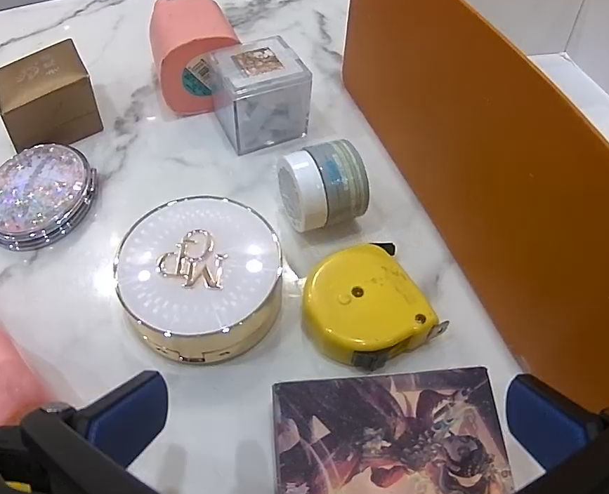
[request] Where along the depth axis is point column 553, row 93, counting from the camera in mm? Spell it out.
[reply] One hundred fifty-eight millimetres
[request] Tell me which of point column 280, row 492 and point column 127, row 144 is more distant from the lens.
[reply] Point column 127, row 144
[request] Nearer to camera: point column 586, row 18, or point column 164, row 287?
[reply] Point column 164, row 287
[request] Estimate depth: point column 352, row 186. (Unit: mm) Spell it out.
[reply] Two hundred thirty-eight millimetres
